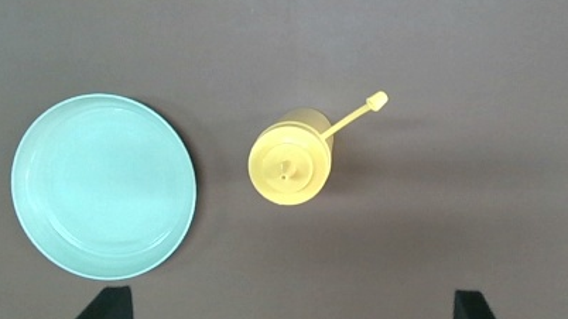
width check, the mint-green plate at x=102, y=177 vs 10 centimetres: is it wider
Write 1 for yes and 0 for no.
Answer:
1
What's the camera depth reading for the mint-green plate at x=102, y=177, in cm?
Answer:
I'd say 58.8 centimetres.
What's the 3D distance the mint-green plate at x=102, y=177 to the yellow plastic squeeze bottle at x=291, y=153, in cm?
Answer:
Roughly 28.7 centimetres.
